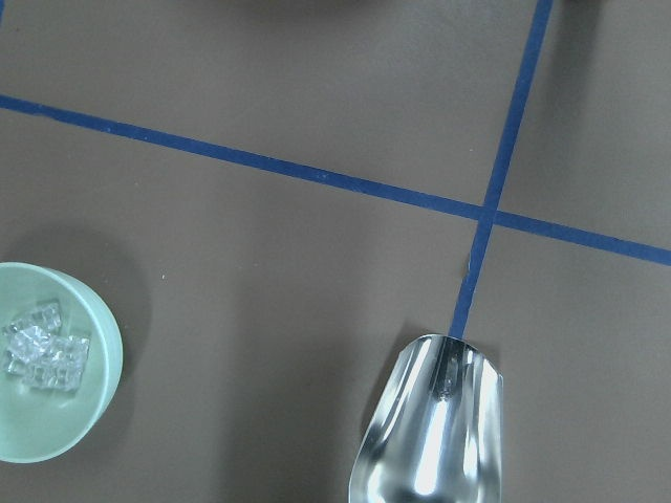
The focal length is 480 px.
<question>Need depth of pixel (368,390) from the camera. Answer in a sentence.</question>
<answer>It's about 13.9 in away.</answer>
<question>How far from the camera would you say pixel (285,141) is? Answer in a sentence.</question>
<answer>The depth is 13.9 in.</answer>
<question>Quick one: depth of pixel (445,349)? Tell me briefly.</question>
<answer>Approximately 13.1 in.</answer>
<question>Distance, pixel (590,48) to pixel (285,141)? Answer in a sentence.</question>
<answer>It's about 8.6 in.</answer>
